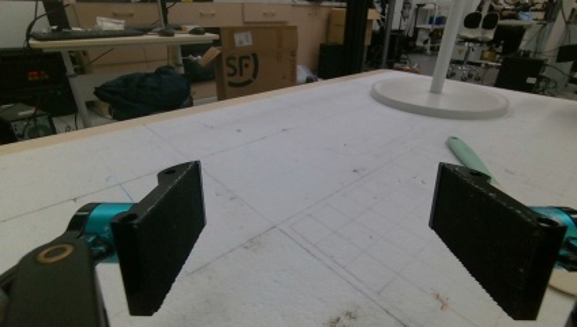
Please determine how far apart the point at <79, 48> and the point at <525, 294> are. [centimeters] 147.8
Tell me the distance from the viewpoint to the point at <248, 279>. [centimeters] 16.1
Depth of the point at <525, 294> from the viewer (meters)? 0.066
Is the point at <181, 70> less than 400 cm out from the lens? Yes.
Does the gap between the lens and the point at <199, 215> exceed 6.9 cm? Yes.
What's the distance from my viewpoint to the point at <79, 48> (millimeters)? 1153
